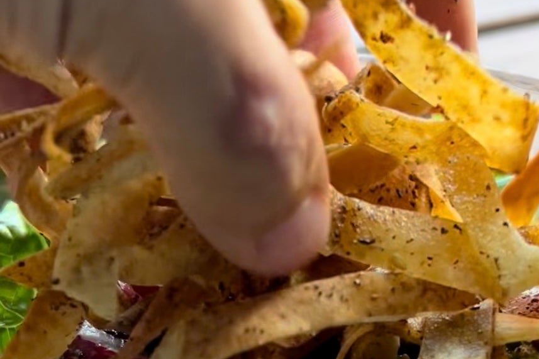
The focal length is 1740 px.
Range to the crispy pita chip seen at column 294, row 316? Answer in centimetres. Looks like 29.4 centimeters.
